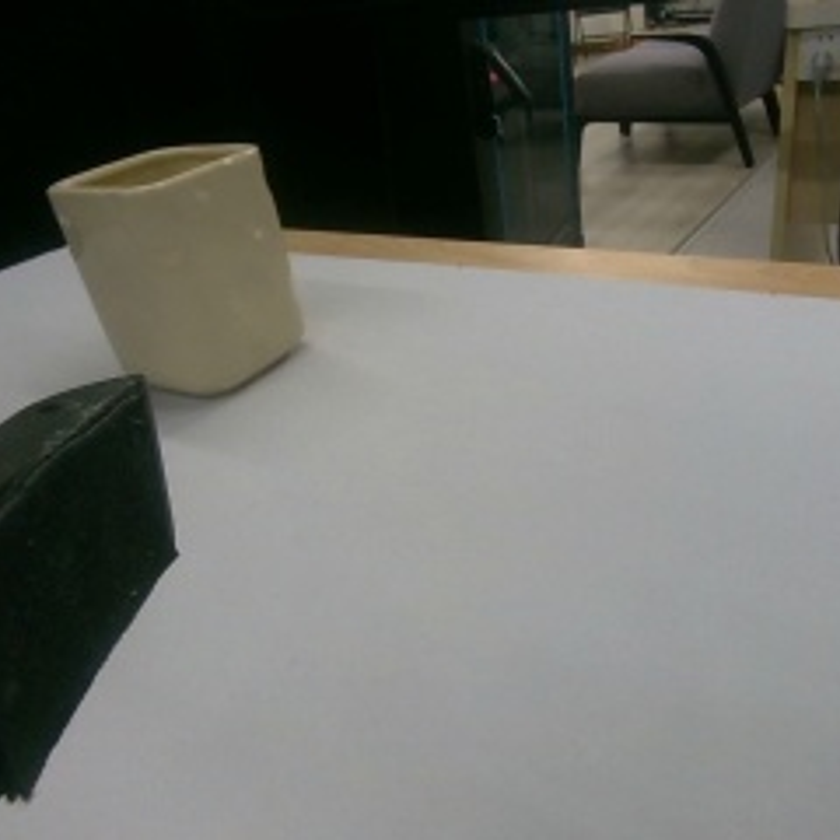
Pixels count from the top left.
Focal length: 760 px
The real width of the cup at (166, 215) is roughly 10 centimeters.
